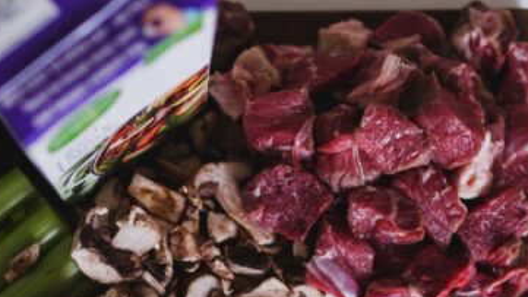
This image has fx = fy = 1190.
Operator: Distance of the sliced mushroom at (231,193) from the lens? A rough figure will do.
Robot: The sliced mushroom at (231,193) has a depth from the camera of 588 millimetres.
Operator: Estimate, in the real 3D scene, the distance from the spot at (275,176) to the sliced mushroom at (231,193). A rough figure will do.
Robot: As the crow flies, the spot at (275,176) to the sliced mushroom at (231,193) is 24 millimetres.
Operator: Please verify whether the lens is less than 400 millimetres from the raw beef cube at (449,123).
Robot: no
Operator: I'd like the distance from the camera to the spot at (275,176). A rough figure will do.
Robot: The spot at (275,176) is at a depth of 578 millimetres.
